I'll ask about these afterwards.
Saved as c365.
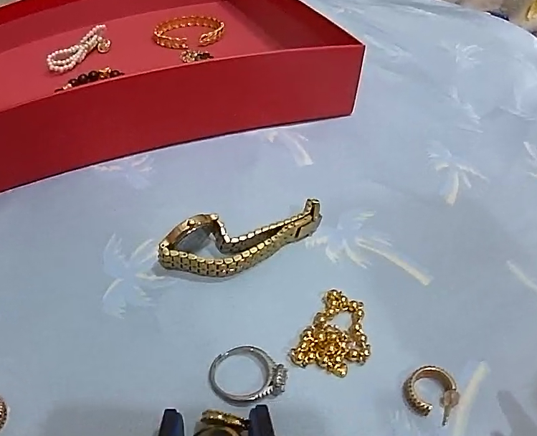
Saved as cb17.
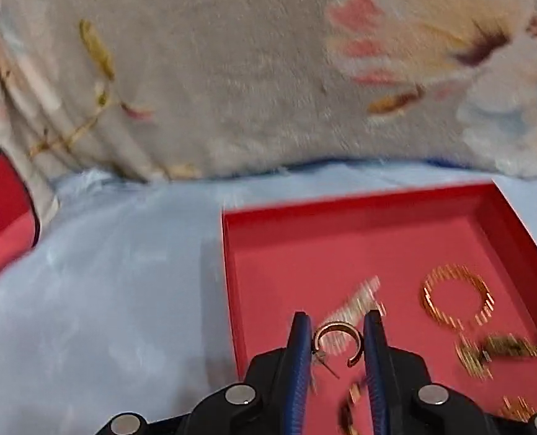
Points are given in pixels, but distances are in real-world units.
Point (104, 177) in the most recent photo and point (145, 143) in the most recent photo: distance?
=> approx. 7.3 cm
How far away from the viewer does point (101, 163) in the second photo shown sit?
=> approx. 42.9 cm
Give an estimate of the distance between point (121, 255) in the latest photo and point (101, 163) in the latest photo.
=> approx. 15.3 cm
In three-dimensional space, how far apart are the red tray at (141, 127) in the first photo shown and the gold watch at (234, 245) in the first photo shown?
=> approx. 9.5 cm
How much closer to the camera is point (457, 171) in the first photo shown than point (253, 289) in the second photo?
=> 5.9 cm
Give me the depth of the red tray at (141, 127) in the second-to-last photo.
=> approx. 22.3 cm
